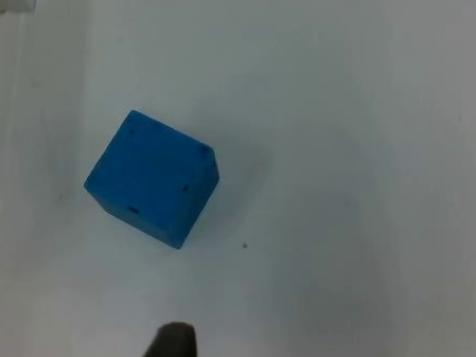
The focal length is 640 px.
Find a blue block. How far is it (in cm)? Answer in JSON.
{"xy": [155, 176], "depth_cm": 32.5}
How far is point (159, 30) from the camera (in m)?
0.413
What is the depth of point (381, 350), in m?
0.337
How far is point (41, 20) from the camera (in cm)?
42.1
